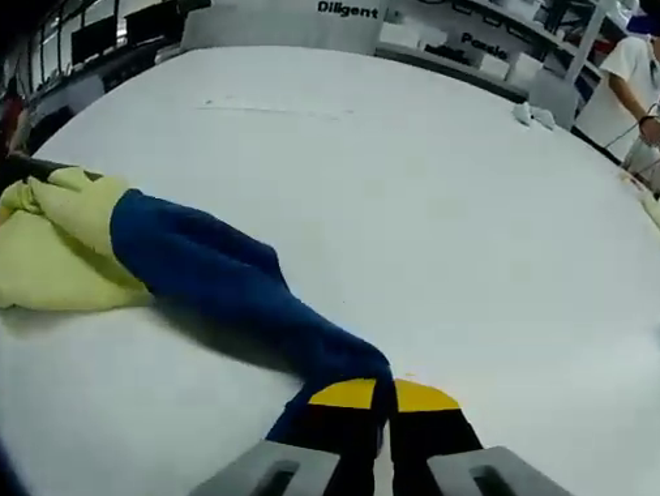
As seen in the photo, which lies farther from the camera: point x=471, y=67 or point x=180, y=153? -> Point x=471, y=67.
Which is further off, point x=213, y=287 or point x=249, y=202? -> Point x=249, y=202.
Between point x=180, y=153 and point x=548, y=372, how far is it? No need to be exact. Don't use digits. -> Forty-one centimetres.
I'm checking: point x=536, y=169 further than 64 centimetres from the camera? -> No.
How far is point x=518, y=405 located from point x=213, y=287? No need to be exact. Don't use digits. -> Twenty centimetres.
